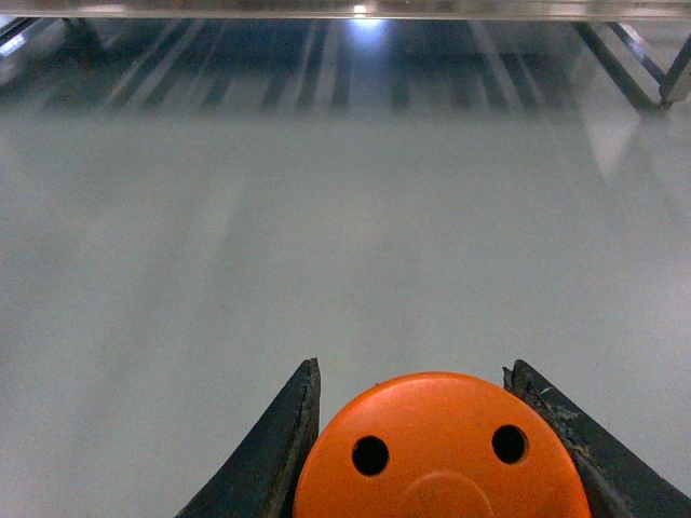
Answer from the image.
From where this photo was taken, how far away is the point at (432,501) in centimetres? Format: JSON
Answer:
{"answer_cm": 6.4}
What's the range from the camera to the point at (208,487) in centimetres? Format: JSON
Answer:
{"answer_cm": 6.2}
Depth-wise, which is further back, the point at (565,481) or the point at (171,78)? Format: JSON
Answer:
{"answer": "point at (171,78)"}
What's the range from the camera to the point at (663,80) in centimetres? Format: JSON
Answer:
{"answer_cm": 119.1}
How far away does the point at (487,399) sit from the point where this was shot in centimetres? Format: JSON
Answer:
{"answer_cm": 7.2}
